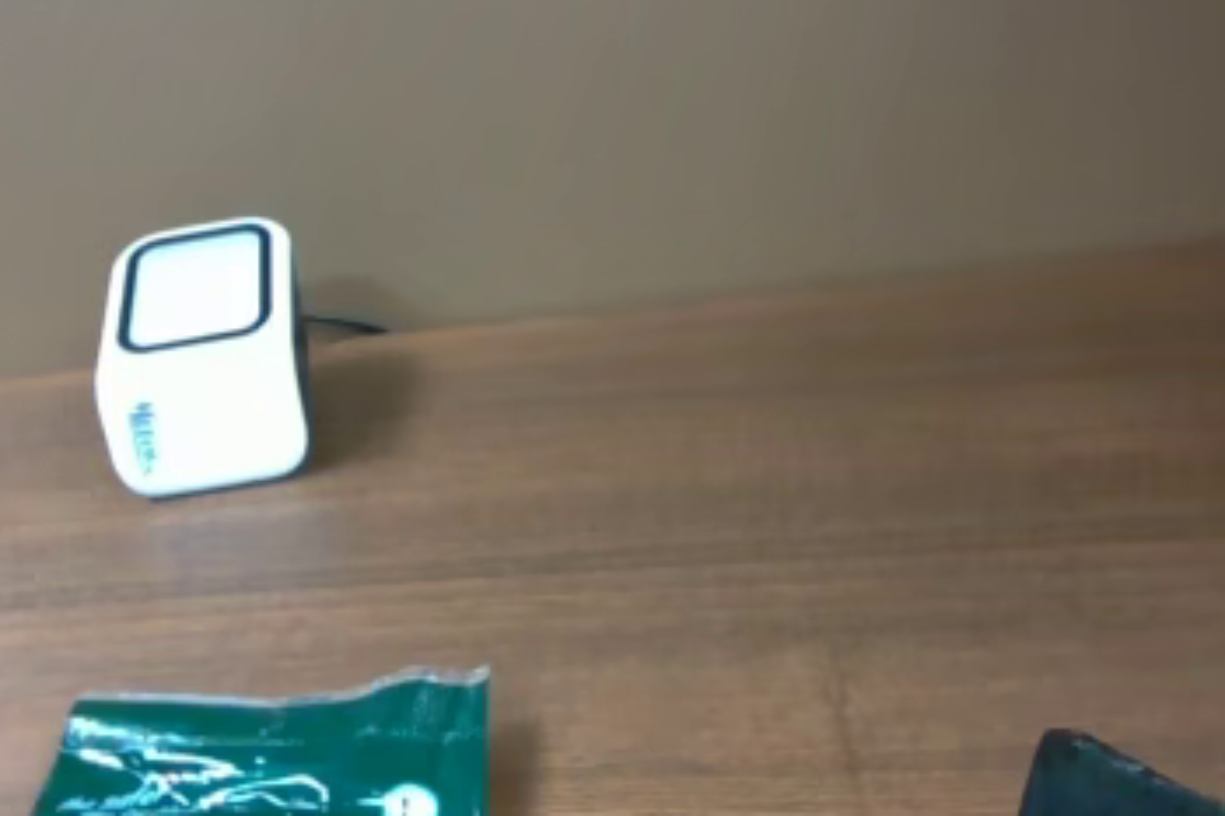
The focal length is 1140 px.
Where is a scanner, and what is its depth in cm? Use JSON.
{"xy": [204, 355], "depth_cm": 50.2}
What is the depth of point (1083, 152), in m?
0.58
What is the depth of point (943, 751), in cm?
32.0
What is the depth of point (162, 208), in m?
0.62
